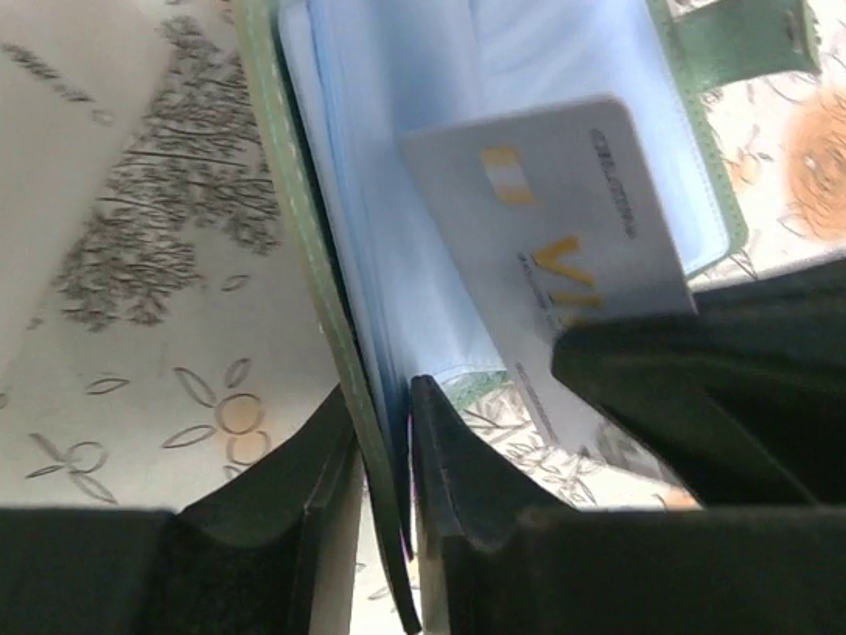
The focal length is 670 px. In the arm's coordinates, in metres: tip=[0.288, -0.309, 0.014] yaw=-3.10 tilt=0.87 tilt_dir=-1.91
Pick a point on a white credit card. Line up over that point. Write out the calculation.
White credit card: at (531, 179)
Spot straight below the gripper: (376, 380)
Gap right in the image ~ 0.008 m
Gap up in the image ~ 0.042 m
Image right, in the arm's axes = (cos(yaw), sin(yaw)) = (cos(-3.10), sin(-3.10)) = (-0.999, -0.042)
Image up, in the arm's axes = (-sin(yaw), cos(yaw)) = (0.042, -0.999)
Move = gap right * image right + gap up * image up = 0.008 * (-0.999, -0.042) + 0.042 * (0.042, -0.999) = (-0.006, -0.042) m
Target = tip + move = (0.288, -0.309) + (-0.006, -0.042) = (0.282, -0.351) m
Length of the move = sqrt((-0.006)**2 + (-0.042)**2) = 0.042 m
Lined up before the move (within 0.02 m)? 0.042 >= 0.02, so no
